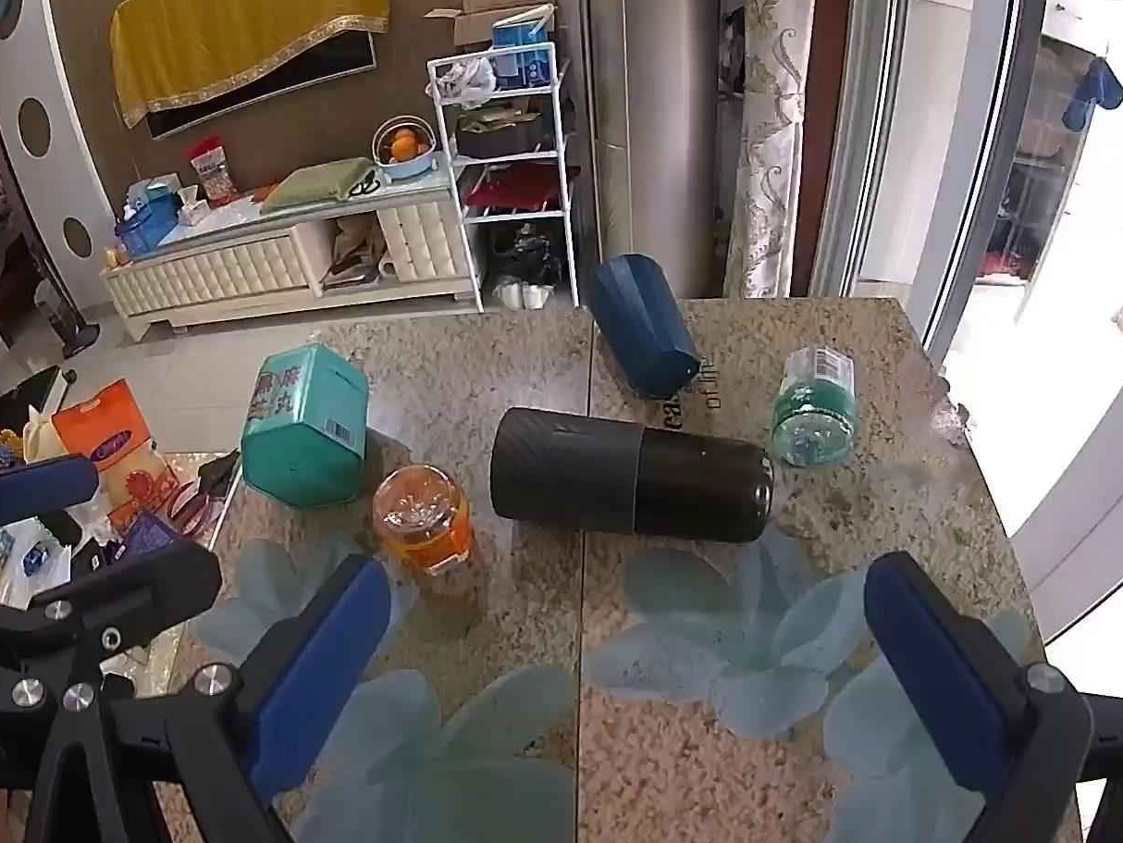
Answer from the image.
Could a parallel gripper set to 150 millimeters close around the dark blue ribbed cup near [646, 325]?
yes
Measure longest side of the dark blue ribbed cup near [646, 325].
137 millimeters
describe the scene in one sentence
Open gripper jaws with blue pads face a speckled stone-look table holding several containers, with a TV cabinet and a white shelf rack in the room behind.
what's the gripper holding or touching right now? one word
nothing
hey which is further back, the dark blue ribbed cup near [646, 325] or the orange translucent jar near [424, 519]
the dark blue ribbed cup
